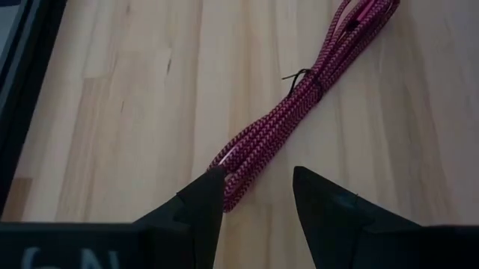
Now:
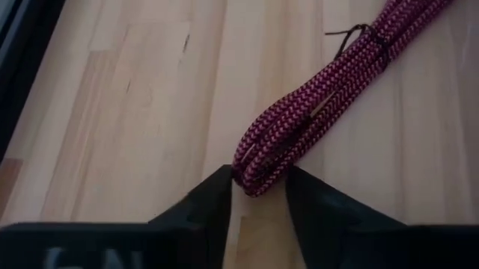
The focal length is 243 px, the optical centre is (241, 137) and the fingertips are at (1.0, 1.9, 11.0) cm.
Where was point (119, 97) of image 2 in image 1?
[115, 116]
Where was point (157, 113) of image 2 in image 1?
[149, 127]
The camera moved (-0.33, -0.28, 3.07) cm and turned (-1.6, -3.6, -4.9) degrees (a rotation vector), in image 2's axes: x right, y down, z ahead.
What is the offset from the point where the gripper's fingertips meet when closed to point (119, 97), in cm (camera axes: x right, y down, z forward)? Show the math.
Same point in image 1: (115, 116)
Lens distortion: small
Corrected for the turn = (115, 116) rotated by (1.6, 3.6, 4.9) degrees = (136, 100)
Parallax in x = 136 - 119 = 17 px
Pixels from centre = 136 - 241 = -105 px
Depth = (focal length * move right - pixels from centre * move ahead) / parallax = (243 * (-0.33) - (-105) * 3.07) / 17 = (-80.19 - (-322.35)) / 17 = 242.16 / 17 = 14.2 cm
Right of the camera = (x - centre x) * depth / focal length = (119 - 241) * 14.2 / 243 = -7.1 cm
Down from the camera = (y - centre y) * depth / focal length = (97 - 137) * 14.2 / 243 = -2.3 cm
Offset = (right, down, depth) - fingertips = (-7.1, -2.3, 14.2) - (1.0, 1.9, 11.0) = (-8.1, -4.2, 3.2) cm
Between the fingers? no
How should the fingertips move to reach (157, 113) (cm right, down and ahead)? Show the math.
Same point in image 1: (149, 127)
Lens distortion: small
Corrected for the turn = (149, 127) rotated by (1.6, 3.6, 4.9) degrees = (167, 113)
Parallax in x = 167 - 157 = 10 px
Pixels from centre = 167 - 241 = -74 px
Depth = (focal length * move right - pixels from centre * move ahead) / parallax = (243 * (-0.33) - (-74) * 3.07) / 10 = (-80.19 - (-227.18)) / 10 = 146.99 / 10 = 14.7 cm
Right of the camera = (x - centre x) * depth / focal length = (157 - 241) * 14.7 / 243 = -5.1 cm
Down from the camera = (y - centre y) * depth / focal length = (113 - 137) * 14.7 / 243 = -1.5 cm
Offset = (right, down, depth) - fingertips = (-5.1, -1.5, 14.7) - (1.0, 1.9, 11.0) = (-6.1, -3.4, 3.7) cm
Between the fingers? no
